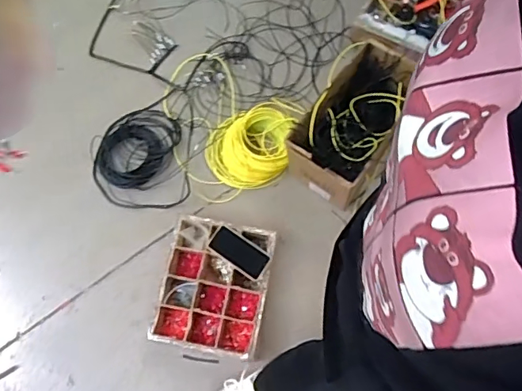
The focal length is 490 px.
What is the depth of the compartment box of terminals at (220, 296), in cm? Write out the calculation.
Edges: (223, 222), (196, 351)
Physical size: about 35.4 cm
Apparent size = sqrt((223 - 196)^2 + (351 - 222)^2) = 132 px
Distance = focal length * physical size / apparent size = 490 * 35.4 / 132 = 131.4 cm
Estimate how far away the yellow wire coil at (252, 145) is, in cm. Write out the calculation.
Edges: (204, 150), (287, 150)
Physical size: about 25.1 cm
Apparent size = 287 - 204 = 83 px
Distance = focal length * physical size / apparent size = 490 * 25.1 / 83 = 148.2 cm
